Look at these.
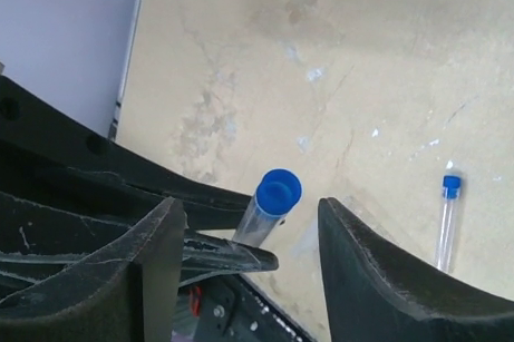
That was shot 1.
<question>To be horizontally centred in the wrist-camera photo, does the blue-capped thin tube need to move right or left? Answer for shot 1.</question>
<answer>left</answer>
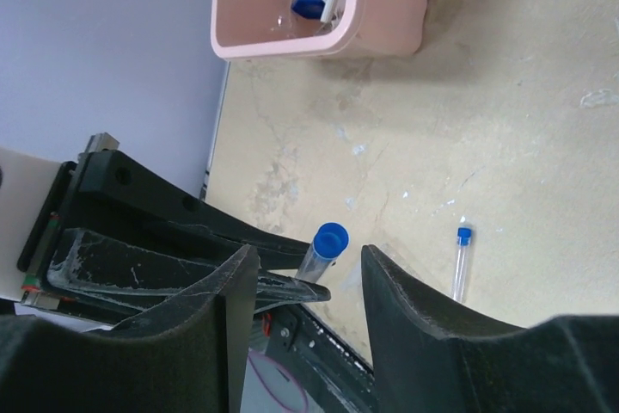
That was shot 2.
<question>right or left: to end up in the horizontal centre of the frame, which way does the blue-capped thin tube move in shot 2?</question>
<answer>left</answer>
